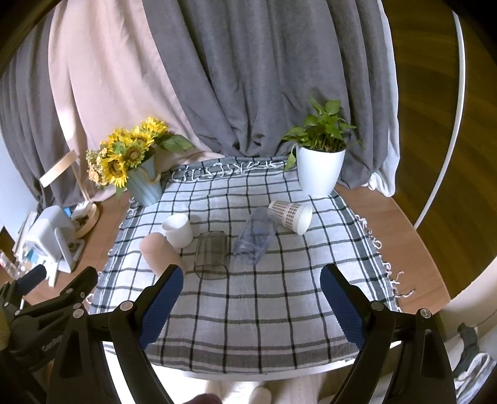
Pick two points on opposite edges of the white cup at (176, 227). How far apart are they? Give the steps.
Real size ≈ 8.6 cm
Edge pixels: (172, 214), (183, 248)
Size in the image = √((183 − 172)² + (248 − 214)²) = 36 px
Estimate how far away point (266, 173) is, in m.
0.65
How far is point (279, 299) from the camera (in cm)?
33.4
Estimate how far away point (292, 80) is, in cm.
47.1
